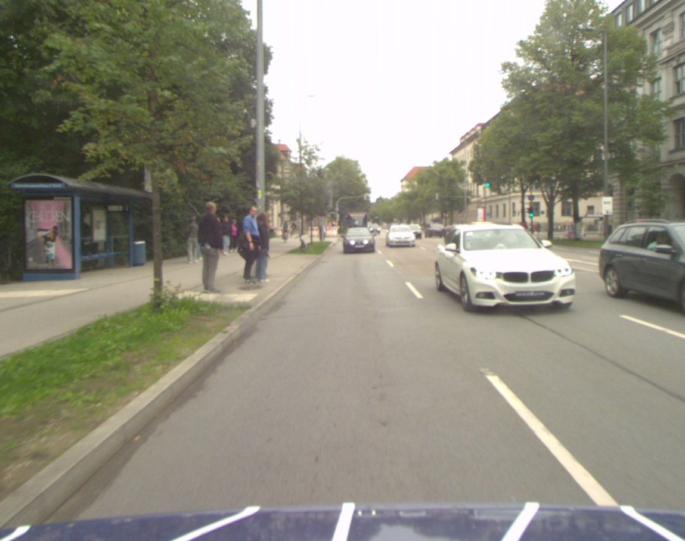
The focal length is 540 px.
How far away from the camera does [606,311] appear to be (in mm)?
8593

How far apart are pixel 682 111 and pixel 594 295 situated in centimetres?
3907

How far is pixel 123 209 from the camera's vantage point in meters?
18.1

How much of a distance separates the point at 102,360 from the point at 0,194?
1015 cm

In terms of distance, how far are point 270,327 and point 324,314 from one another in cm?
146

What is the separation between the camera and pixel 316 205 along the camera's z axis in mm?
28647

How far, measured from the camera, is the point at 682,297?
27.3 feet

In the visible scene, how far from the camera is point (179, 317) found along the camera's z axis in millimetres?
8215

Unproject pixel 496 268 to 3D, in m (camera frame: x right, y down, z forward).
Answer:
(2.75, -0.06, 9.64)

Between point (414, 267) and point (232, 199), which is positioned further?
point (232, 199)

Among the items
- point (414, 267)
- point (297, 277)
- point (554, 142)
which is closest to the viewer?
point (297, 277)

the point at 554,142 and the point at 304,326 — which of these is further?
the point at 554,142

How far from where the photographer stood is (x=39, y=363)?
5793 mm

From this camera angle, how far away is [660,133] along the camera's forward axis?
3810 cm

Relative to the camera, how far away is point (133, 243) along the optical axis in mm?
21493

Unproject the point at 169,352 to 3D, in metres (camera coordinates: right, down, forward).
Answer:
(-2.06, 0.96, 6.61)

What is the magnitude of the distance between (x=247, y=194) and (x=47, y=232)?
2088 cm

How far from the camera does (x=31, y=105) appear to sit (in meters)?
15.3

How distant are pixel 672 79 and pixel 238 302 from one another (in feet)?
145

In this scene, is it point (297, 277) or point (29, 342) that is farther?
point (297, 277)

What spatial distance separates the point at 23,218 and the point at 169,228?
29.2 ft

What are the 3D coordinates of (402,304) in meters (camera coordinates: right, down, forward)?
(1.13, 0.61, 10.19)

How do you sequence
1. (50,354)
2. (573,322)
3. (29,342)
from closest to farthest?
(50,354), (29,342), (573,322)
